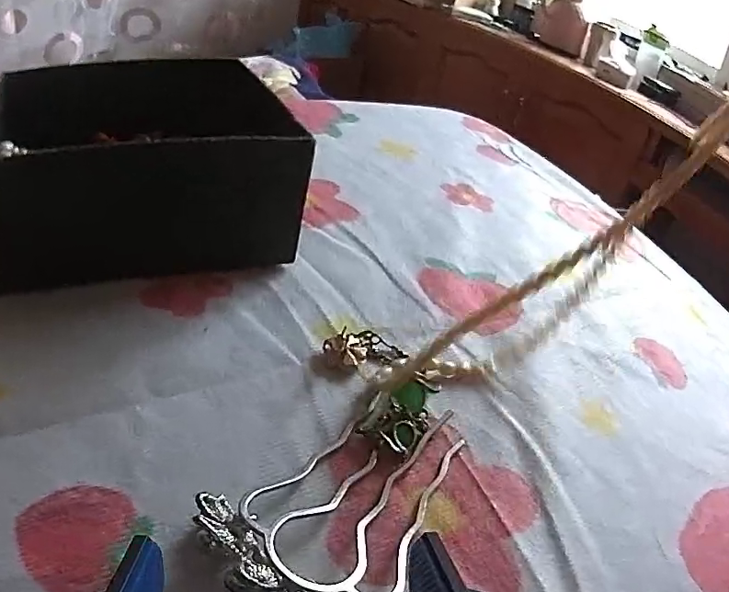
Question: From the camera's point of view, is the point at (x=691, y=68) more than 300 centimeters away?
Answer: No.

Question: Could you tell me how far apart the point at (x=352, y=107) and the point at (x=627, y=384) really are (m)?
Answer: Roughly 0.300 meters.

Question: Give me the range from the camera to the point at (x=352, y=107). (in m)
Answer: Roughly 0.432 meters.

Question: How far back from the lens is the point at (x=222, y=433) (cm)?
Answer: Roughly 15.8 centimeters.

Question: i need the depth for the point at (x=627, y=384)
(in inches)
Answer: Roughly 9.0 inches.

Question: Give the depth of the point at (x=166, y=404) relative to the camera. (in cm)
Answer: Roughly 16.0 centimeters.

